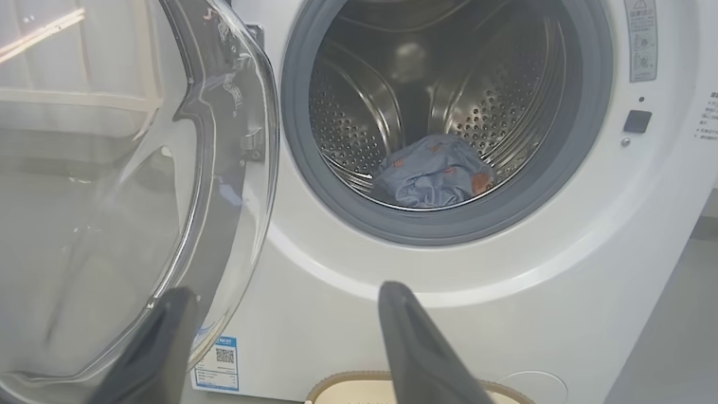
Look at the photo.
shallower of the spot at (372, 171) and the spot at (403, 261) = the spot at (403, 261)
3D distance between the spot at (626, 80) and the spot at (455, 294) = 28.5 centimeters
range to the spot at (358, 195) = 55.7 centimeters
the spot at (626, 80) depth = 47.2 centimeters
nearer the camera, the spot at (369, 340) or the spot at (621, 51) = the spot at (621, 51)
